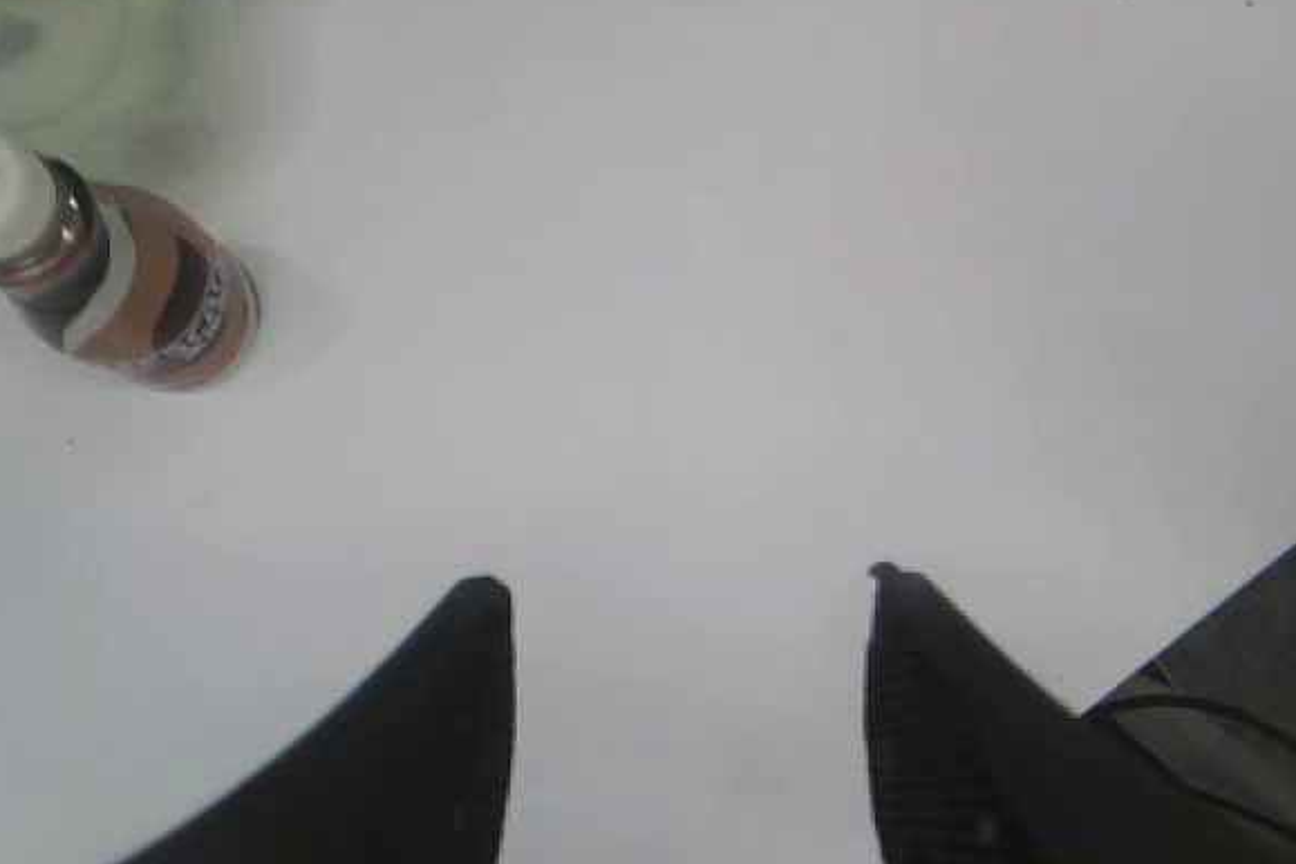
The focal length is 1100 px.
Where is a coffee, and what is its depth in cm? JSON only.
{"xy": [121, 278], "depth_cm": 31.7}
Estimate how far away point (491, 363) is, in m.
0.43
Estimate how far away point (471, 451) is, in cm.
42.5
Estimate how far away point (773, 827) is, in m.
0.42
